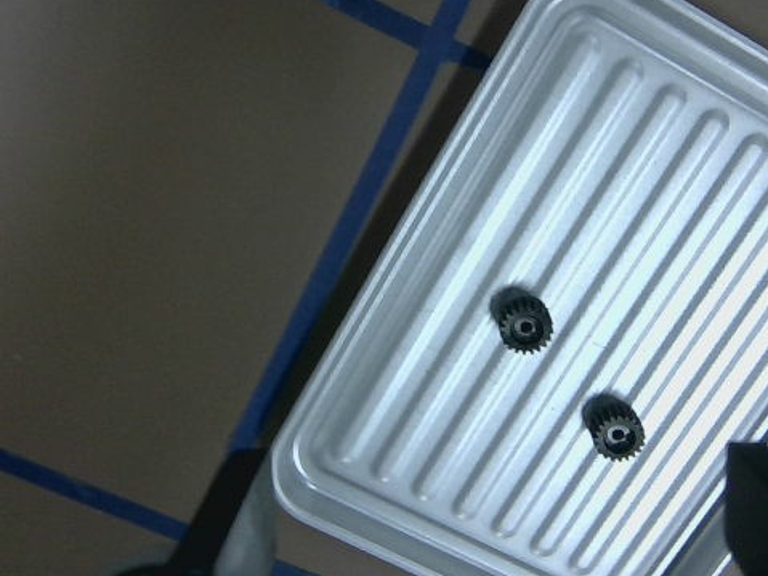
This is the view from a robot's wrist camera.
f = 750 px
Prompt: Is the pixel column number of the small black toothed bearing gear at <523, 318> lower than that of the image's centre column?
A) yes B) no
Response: B

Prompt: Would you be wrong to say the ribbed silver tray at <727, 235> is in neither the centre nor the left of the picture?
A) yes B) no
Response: B

